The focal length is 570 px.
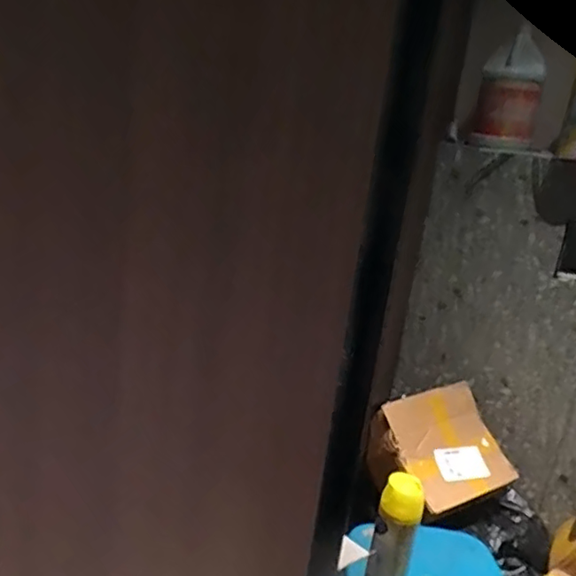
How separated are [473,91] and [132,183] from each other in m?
1.245

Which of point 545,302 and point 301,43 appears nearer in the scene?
point 301,43

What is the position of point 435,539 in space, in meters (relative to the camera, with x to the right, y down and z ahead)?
(0.275, 0.468, 1.062)

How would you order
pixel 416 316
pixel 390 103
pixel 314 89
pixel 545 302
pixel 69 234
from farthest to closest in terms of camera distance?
pixel 416 316 → pixel 545 302 → pixel 69 234 → pixel 314 89 → pixel 390 103

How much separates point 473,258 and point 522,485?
1.957 ft

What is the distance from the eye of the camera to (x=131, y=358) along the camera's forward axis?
44.4cm

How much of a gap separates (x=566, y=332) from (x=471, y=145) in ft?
1.595

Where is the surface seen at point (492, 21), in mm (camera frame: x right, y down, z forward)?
(483, -630, 1350)

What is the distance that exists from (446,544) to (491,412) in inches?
18.41

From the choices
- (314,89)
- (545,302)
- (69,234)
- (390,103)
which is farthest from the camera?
(545,302)

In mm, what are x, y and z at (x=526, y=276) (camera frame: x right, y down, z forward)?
(554, -28, 1324)

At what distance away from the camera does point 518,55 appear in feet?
4.202

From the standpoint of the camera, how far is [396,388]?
1490mm

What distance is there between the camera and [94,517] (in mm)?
551

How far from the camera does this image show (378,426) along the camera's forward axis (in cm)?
131.4

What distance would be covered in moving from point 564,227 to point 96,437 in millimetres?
1134

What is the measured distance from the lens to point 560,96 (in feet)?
4.341

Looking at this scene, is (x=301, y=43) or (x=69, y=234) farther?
(x=69, y=234)

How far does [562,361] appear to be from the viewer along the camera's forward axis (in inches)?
52.94

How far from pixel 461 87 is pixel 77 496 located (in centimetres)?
126.1

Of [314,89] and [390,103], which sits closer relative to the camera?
[390,103]

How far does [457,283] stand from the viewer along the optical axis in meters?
1.387

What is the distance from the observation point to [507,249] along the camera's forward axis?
4.361 ft
